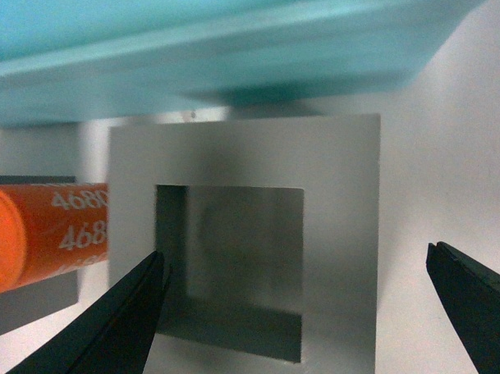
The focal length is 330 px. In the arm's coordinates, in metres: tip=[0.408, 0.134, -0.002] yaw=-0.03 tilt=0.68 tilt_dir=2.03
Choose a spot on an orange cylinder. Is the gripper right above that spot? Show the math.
Orange cylinder: pixel (51, 230)
Going straight down, the gripper lands at: (291, 249)
Gap right in the picture ≈ -0.105 m
Gap up in the picture ≈ 0.002 m
Picture right, in the arm's axes = (cos(yaw), sin(yaw)) = (cos(-0.03), sin(-0.03)) = (1.000, -0.030)
Picture up, in the arm's axes = (-sin(yaw), cos(yaw)) = (0.030, 1.000)
Move = gap right × picture right + gap up × picture up = -0.105 × (1.000, -0.030) + 0.002 × (0.030, 1.000) = (-0.105, 0.005) m
Goal = tip + move = (0.408, 0.134) + (-0.105, 0.005) = (0.303, 0.139) m
Length of the move = √((-0.105)² + 0.005²) = 0.105 m
Lined up (within 0.02 m)? 0.105 ≥ 0.02, so no
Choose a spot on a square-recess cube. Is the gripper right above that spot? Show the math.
Square-recess cube: pixel (342, 193)
Going straight down, the gripper lands at: (291, 249)
Gap right in the picture ≈ 0.018 m
Gap up in the picture ≈ 0.019 m
Picture right, in the arm's axes = (cos(yaw), sin(yaw)) = (cos(-0.03), sin(-0.03)) = (1.000, -0.030)
Picture up, in the arm's axes = (-sin(yaw), cos(yaw)) = (0.030, 1.000)
Move = gap right × picture right + gap up × picture up = 0.018 × (1.000, -0.030) + 0.019 × (0.030, 1.000) = (0.019, 0.018) m
Goal = tip + move = (0.408, 0.134) + (0.019, 0.018) = (0.427, 0.152) m
Length of the move = √(0.019² + 0.018²) = 0.026 m
Lined up (within 0.02 m)? 0.026 ≥ 0.02, so no
